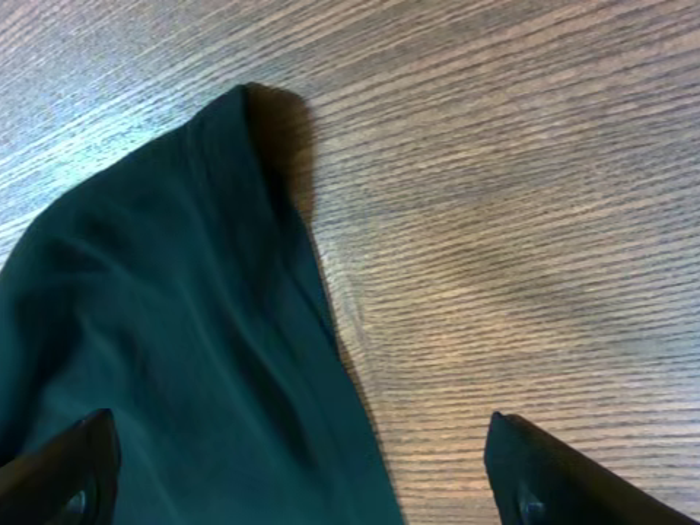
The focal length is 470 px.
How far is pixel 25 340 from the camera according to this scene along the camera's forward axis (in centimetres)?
20.2

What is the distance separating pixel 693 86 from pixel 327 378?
13.4 centimetres

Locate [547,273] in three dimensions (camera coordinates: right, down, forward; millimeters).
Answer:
(56, 3, 141)

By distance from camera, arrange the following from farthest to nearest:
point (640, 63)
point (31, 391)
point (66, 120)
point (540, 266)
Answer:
point (31, 391) > point (66, 120) > point (540, 266) > point (640, 63)

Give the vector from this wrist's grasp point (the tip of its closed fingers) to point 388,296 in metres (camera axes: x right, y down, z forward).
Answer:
(0.020, -0.023, 0.062)

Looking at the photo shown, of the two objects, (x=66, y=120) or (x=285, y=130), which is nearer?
(x=285, y=130)

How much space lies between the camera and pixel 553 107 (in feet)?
0.42

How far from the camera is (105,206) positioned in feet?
0.56

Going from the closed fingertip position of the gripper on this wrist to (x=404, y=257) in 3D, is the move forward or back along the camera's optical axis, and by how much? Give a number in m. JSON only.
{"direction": "forward", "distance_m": 0.056}

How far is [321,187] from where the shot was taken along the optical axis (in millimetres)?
152

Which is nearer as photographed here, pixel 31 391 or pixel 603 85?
pixel 603 85

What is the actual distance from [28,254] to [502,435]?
0.19 metres

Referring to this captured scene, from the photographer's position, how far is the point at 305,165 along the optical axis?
0.15 metres

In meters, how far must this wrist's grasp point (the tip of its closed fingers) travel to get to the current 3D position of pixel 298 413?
0.09

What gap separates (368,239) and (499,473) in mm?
80

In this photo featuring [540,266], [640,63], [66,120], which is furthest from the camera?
[66,120]

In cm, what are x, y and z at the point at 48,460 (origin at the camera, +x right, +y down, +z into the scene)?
(-4.5, 2.9, 6.6)

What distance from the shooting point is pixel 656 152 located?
12.5 centimetres

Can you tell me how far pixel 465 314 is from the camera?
0.495 ft

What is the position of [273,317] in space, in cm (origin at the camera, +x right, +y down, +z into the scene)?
(-2.8, 2.0, 16.9)

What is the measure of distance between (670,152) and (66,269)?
0.21 metres

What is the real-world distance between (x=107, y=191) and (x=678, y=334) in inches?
7.46

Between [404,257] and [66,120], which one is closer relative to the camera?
[404,257]

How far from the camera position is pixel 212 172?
6.08 inches

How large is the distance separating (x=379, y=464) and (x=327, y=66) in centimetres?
13.9

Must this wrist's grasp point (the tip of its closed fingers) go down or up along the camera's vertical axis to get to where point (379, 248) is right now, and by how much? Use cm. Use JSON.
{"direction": "up", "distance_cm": 3.9}

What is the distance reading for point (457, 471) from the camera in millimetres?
168
